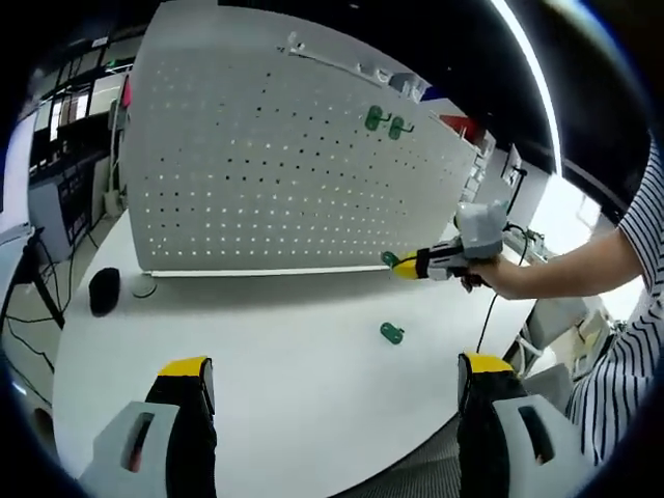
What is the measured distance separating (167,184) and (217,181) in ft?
0.259

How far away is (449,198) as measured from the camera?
50.2 centimetres

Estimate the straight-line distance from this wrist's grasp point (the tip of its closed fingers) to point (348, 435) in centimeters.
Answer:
18.1

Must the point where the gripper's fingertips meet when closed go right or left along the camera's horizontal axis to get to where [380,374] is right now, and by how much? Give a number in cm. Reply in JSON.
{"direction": "right", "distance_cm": 7.1}

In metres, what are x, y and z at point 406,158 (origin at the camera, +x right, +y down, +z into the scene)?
(0.139, -0.188, 0.378)

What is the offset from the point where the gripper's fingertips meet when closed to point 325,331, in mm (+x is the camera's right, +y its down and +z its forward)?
(-11, 69, 210)

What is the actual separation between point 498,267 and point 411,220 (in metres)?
0.263

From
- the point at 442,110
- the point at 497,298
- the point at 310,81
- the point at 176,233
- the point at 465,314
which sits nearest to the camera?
the point at 310,81

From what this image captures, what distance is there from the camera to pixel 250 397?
20.9 cm

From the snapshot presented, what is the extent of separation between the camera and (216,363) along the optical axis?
230mm

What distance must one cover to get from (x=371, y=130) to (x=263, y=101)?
0.594 ft

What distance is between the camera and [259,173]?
29.4 centimetres

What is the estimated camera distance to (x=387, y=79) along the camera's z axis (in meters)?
2.024

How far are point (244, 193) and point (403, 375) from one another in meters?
0.368

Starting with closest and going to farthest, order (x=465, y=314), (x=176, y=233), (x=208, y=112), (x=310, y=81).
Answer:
(x=208, y=112) → (x=310, y=81) → (x=176, y=233) → (x=465, y=314)

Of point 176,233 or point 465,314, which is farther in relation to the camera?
point 465,314

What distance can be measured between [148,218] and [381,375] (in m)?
0.427

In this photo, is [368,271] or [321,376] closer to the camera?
[321,376]

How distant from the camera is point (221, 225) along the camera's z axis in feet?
1.027

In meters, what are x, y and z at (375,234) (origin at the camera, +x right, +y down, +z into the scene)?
(0.088, -0.045, 0.465)

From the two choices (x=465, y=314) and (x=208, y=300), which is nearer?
(x=208, y=300)

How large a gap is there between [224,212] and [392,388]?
0.364 m

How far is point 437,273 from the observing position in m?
0.300

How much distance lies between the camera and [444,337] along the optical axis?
38.5 cm

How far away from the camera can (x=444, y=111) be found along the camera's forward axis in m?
3.200

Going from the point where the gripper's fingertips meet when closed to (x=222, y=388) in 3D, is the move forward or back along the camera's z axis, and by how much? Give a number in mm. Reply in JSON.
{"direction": "forward", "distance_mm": 81}

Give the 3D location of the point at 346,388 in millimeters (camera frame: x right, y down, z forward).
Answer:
(16, 178, 257)
